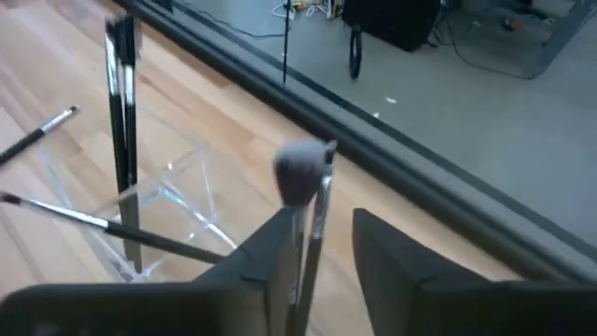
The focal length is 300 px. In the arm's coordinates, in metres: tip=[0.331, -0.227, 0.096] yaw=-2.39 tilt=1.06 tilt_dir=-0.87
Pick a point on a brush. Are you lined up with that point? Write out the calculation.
Brush: at (303, 200)
Where the gripper would land if lowered straight down: (299, 310)
Offset right in the image ≈ -0.008 m
Offset up in the image ≈ 0.009 m
Image right, in the arm's axes = (cos(yaw), sin(yaw)) = (cos(-2.39), sin(-2.39)) = (-0.731, -0.683)
Image up, in the arm's axes = (-sin(yaw), cos(yaw)) = (0.683, -0.731)
Move = offset right × image right + offset up × image up = -0.008 × (-0.731, -0.683) + 0.009 × (0.683, -0.731) = (0.012, -0.001) m
Target = tip + move = (0.331, -0.227) + (0.012, -0.001) = (0.343, -0.228) m
Length of the move = √(0.012² + (-0.001)²) = 0.012 m
Lined up (within 0.02 m)? 0.012 < 0.02, so yes
